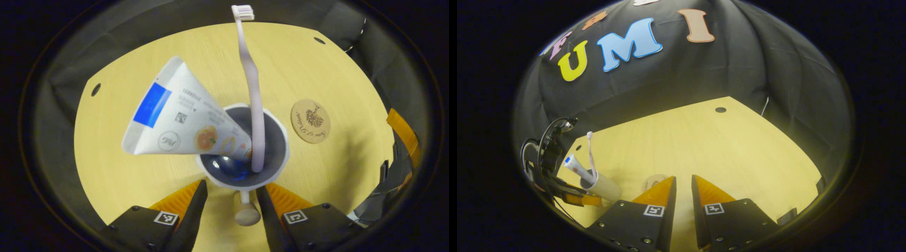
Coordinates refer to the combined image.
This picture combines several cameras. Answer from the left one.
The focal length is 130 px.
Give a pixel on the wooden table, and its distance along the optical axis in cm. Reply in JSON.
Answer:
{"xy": [316, 73], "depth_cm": 25.0}

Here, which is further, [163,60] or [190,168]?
[163,60]

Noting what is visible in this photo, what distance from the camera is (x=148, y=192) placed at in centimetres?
18.9

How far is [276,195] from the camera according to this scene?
0.098 m

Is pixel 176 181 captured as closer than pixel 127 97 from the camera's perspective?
Yes

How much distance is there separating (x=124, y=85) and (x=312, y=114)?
47.6 centimetres

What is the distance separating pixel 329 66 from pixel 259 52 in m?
0.238

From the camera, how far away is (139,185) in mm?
193

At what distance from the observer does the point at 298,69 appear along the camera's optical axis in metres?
0.255

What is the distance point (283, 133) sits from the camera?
0.357ft

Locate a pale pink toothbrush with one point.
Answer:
(251, 85)

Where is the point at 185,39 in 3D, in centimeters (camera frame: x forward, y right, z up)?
(31.3, -13.0, 31.9)

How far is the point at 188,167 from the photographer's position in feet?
0.666

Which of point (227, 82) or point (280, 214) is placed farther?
point (227, 82)

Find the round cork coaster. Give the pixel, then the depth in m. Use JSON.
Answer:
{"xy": [310, 121], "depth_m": 0.211}

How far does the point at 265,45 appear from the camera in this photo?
28.4cm

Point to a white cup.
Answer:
(280, 158)

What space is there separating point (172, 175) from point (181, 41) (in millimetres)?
416

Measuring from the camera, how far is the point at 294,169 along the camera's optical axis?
7.55 inches

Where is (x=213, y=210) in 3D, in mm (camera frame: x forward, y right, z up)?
(178, -22, -165)

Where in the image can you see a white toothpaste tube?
(182, 113)

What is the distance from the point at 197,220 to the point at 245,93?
0.237 meters
